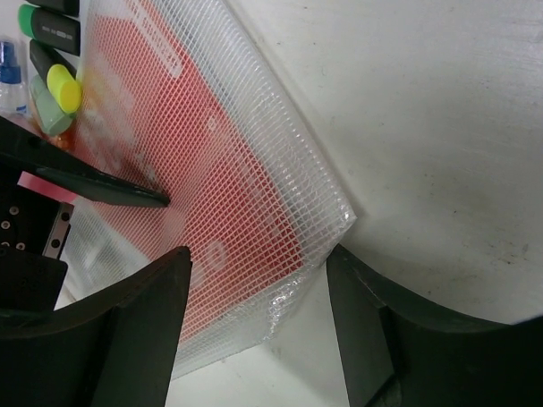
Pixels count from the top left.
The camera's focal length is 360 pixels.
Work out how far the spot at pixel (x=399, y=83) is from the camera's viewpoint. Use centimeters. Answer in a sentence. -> The spot at pixel (x=399, y=83) appears at a camera distance of 12.0 cm.
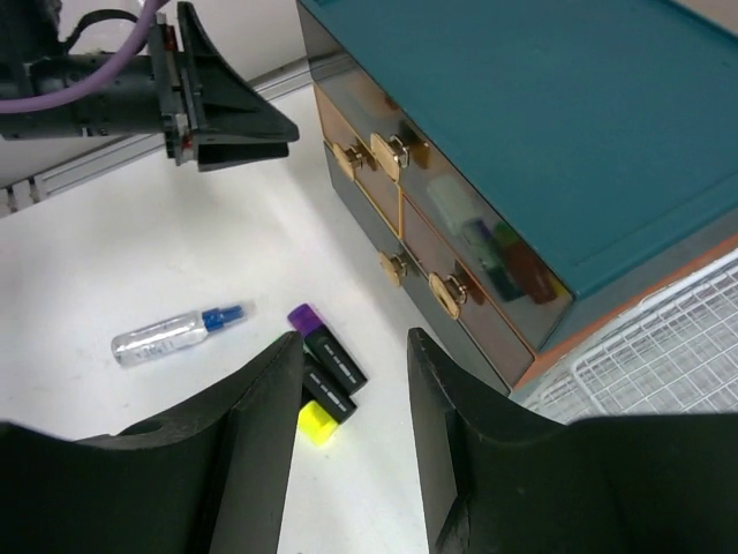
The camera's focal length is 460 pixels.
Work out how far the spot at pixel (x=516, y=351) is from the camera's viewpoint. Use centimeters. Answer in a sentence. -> The spot at pixel (x=516, y=351) appears at a camera distance of 30.4 cm.
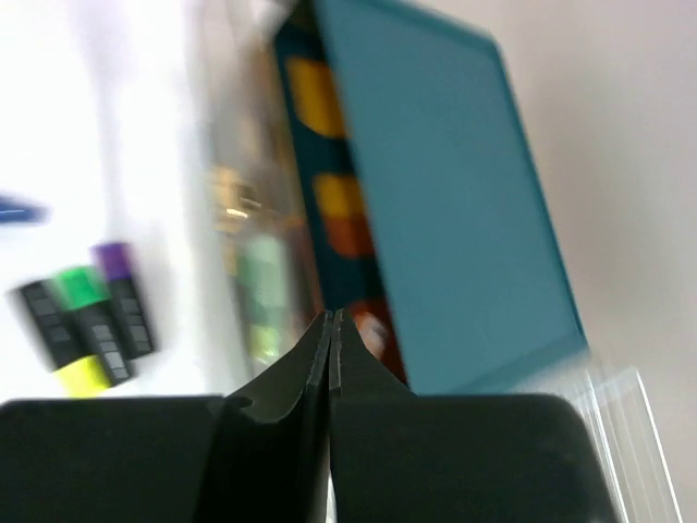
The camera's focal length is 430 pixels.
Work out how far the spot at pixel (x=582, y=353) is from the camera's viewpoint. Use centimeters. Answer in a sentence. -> The spot at pixel (x=582, y=353) appears at a camera distance of 38.3 cm.
